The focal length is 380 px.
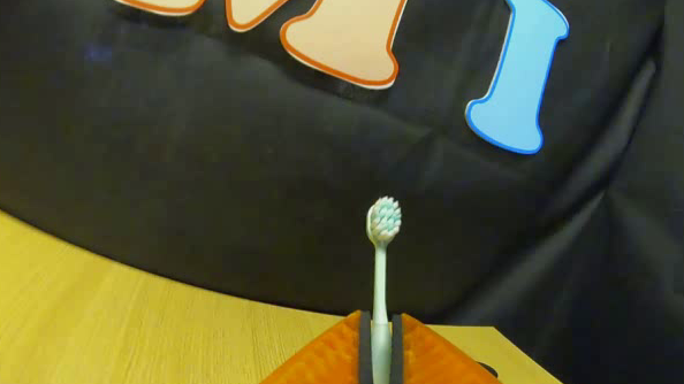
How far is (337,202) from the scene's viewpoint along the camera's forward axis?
0.434 meters

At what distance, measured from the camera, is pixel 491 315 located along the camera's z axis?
576 millimetres

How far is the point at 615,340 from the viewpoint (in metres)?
0.497

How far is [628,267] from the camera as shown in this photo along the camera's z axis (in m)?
0.502

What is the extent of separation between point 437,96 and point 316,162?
0.566 feet

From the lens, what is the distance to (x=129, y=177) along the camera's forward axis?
1.173ft

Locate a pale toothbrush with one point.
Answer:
[381,256]

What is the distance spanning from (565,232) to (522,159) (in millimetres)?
193

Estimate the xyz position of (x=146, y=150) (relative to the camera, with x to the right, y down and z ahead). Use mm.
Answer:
(-210, -46, 353)

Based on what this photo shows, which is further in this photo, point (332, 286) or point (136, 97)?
point (332, 286)

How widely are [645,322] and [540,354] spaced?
0.245 metres

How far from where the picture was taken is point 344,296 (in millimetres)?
484

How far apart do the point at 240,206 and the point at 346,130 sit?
0.153m

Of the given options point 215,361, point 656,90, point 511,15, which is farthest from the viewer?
point 656,90

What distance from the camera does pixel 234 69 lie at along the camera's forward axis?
0.351 m

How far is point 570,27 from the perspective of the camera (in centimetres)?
43.8

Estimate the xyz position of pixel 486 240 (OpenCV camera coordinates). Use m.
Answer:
(0.217, 0.088, 0.526)

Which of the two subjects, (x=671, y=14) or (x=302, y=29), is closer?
(x=302, y=29)
